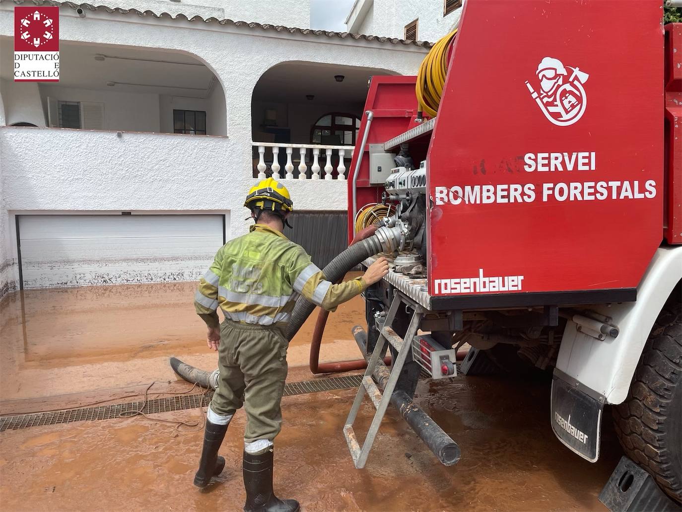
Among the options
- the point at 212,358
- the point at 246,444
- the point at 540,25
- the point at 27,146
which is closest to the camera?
the point at 540,25

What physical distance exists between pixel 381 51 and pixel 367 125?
6.43 meters

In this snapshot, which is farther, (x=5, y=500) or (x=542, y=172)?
(x=5, y=500)

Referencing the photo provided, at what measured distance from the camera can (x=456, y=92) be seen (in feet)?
7.01

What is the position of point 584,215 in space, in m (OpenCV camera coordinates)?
(1.13, -0.19, 2.25)

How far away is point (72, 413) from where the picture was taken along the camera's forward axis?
3830 mm

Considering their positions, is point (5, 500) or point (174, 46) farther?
point (174, 46)

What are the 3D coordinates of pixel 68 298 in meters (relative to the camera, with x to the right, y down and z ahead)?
(-4.51, 0.70, 7.98)

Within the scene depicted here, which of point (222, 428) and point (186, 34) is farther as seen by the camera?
point (186, 34)

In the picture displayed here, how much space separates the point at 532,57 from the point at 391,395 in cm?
176

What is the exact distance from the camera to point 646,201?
2.27 metres

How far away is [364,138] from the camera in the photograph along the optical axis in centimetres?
422

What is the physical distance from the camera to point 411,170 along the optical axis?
336 cm

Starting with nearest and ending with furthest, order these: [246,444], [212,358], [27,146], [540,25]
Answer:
1. [540,25]
2. [246,444]
3. [212,358]
4. [27,146]

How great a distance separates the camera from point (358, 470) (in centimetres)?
302

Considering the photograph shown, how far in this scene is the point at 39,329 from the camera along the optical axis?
617cm

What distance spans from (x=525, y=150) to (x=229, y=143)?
7582 millimetres

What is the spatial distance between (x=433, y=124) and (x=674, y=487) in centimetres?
215

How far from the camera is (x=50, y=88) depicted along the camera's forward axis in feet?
37.8

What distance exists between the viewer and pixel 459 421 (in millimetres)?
3662

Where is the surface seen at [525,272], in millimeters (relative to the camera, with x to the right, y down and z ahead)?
(863, 77, 2260)

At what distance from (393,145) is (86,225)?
7148 mm

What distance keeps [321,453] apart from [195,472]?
801 millimetres
